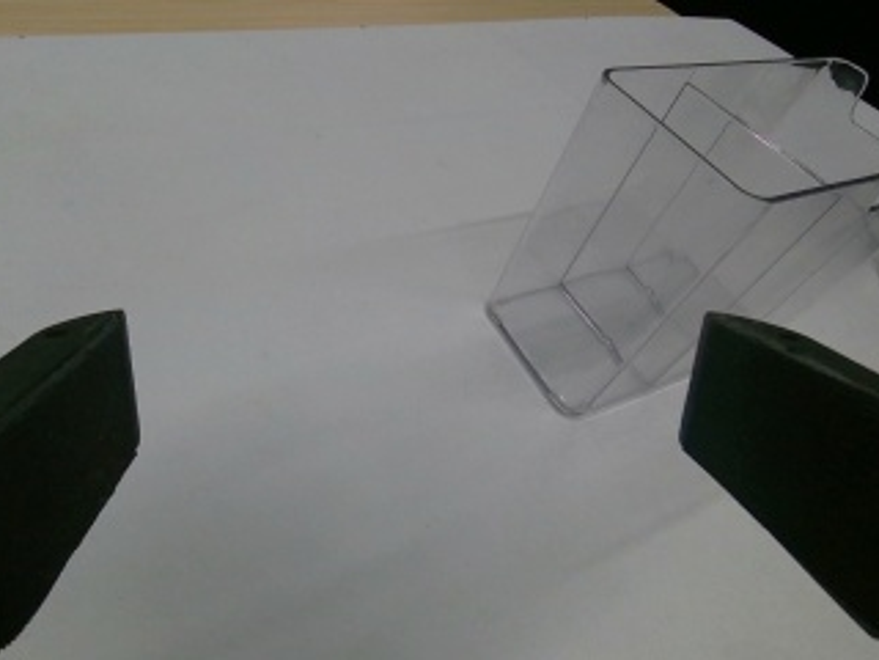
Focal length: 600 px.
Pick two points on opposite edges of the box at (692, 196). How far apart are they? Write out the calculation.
Physical size ≈ 16.4 cm
Edge pixels: (500, 335), (864, 73)
Size in the image = √((864 − 500)² + (335 − 73)²) = 448 px
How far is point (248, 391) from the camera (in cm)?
19.8
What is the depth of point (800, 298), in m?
0.218
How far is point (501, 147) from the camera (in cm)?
32.5
